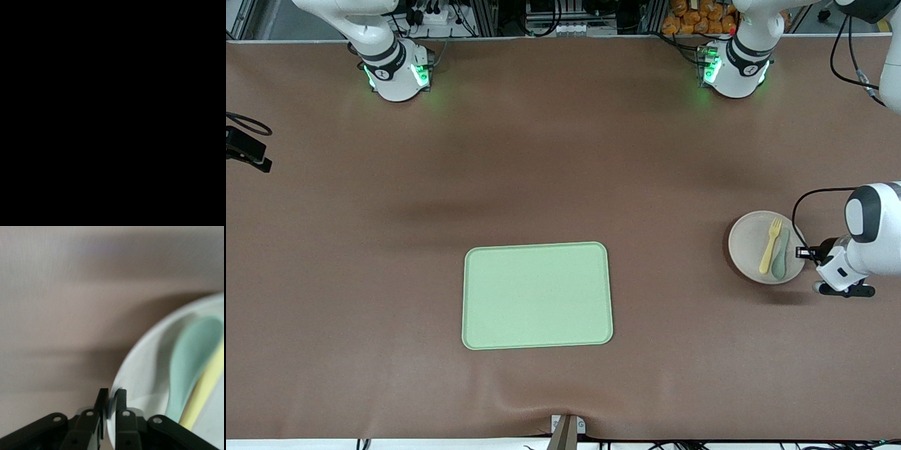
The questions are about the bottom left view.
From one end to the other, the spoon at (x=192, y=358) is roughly 8.5 cm.
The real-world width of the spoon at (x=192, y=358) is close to 3.2 cm.
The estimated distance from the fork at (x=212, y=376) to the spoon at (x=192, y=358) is 2.7 cm.
